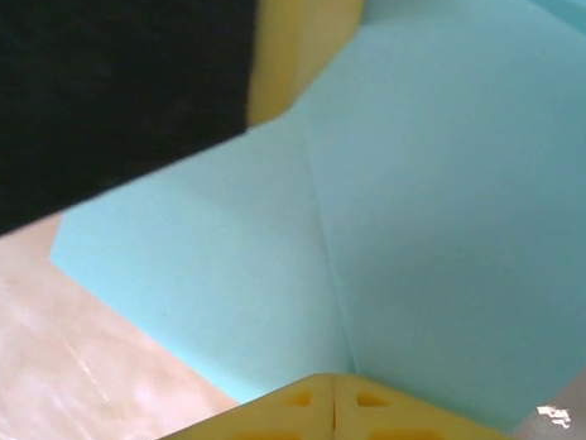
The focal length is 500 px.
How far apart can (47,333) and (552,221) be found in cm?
11.2

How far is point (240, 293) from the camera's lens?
10.1 cm

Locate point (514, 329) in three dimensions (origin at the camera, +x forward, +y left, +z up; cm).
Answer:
(8.3, -3.8, -1.9)

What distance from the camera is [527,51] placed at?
0.072 metres

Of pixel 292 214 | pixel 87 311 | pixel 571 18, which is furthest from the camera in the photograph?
pixel 87 311

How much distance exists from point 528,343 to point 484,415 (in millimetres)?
17

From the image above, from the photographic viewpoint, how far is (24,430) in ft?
0.438

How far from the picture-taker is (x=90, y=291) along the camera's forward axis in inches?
4.50

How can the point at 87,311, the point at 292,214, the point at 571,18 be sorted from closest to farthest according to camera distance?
the point at 571,18 → the point at 292,214 → the point at 87,311

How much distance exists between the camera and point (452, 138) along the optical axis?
0.259 feet

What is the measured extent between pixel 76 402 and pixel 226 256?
2.31 inches

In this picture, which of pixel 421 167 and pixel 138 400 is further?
pixel 138 400

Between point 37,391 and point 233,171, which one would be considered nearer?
point 233,171

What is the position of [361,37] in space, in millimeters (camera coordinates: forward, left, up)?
(80, -11, 30)

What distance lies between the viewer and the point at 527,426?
3.41 inches

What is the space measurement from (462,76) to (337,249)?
3.7cm

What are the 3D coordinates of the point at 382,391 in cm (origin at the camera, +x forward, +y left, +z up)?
(8.1, -1.5, -2.8)

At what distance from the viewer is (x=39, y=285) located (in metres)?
0.119

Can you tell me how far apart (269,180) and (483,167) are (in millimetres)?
38

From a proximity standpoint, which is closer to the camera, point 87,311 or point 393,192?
point 393,192

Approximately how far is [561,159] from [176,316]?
8.1 centimetres

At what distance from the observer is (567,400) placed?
83 mm

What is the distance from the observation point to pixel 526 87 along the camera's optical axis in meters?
0.073
